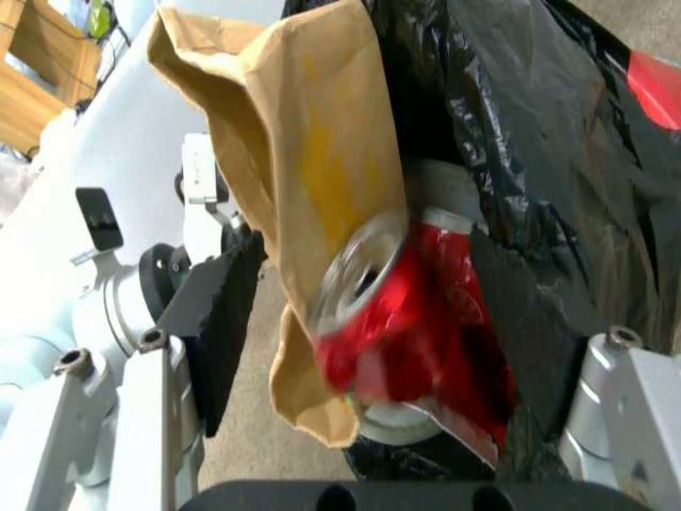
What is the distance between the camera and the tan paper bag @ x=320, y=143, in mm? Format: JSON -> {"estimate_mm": 148}
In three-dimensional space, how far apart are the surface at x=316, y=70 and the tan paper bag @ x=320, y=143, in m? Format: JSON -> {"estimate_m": 0.022}
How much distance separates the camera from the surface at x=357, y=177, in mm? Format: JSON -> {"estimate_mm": 164}
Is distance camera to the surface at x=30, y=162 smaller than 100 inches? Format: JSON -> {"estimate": true}
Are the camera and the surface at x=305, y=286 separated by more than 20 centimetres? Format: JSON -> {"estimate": false}
